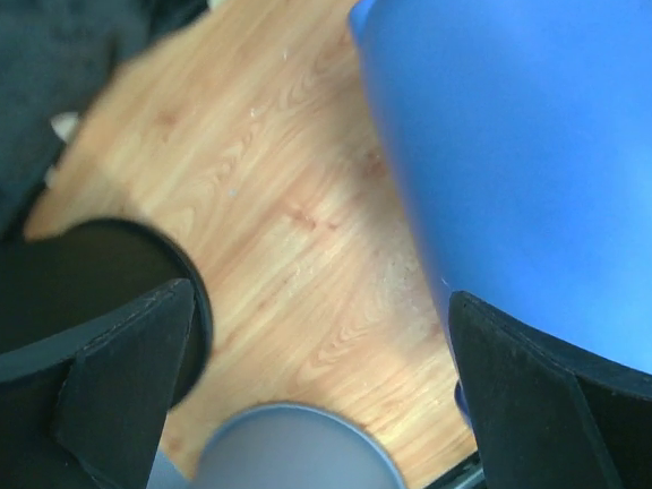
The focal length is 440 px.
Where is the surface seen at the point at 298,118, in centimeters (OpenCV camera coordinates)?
(-2.7, -12.4, 43.2)

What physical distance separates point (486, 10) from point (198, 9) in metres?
0.320

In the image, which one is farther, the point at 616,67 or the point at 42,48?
the point at 42,48

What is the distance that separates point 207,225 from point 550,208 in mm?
353

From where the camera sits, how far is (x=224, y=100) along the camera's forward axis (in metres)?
0.446

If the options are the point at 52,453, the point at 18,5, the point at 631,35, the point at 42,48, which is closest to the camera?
the point at 52,453

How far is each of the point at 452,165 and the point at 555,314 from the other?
8.7 centimetres

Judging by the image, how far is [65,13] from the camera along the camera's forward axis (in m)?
0.328

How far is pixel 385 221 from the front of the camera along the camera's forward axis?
42.6 centimetres

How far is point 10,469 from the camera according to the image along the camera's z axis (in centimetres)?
6.6

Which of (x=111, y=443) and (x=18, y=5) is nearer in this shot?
(x=111, y=443)

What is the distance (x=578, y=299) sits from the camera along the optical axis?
0.195 m

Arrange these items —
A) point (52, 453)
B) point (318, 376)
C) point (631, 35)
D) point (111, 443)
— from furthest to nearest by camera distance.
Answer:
point (318, 376), point (631, 35), point (111, 443), point (52, 453)

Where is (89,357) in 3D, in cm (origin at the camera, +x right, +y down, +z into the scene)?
(-4.5, 2.2, 8.4)

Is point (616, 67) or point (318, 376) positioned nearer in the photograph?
point (616, 67)

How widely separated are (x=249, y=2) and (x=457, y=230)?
12.98 inches

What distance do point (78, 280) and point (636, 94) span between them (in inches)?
15.28

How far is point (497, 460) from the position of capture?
0.106 metres

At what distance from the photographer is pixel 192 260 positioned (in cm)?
47.9

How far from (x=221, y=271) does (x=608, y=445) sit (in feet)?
1.428

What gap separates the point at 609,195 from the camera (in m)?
0.185

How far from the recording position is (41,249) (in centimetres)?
37.2

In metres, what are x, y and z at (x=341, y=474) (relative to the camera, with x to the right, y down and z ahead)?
(0.014, 0.208, 0.400)
